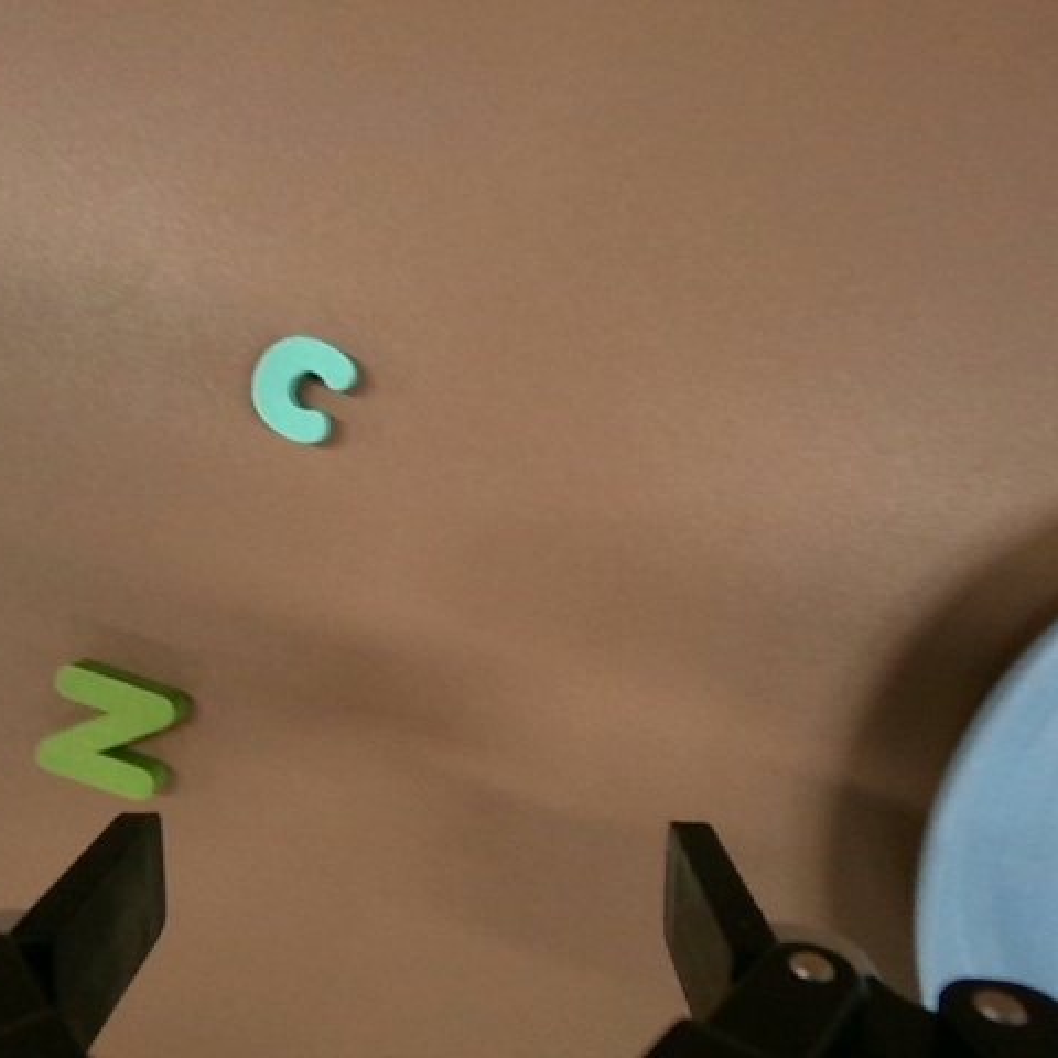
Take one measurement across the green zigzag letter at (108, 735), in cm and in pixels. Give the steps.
True size ≈ 3.1 cm
Opposite edges: (92, 786), (129, 675)
Size in the image = √((129 - 92)² + (786 - 675)²) = 117 px
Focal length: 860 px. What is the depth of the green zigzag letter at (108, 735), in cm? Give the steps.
Distance from the camera = focal length · true size / size in the image = 860 · 3.1 / 117 = 22.8 cm
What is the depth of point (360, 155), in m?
0.205
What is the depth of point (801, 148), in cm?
20.1
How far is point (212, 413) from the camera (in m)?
0.214
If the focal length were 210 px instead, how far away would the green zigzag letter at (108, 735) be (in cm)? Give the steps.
Distance from the camera = focal length · true size / size in the image = 210 · 3.1 / 117 = 5.6 cm
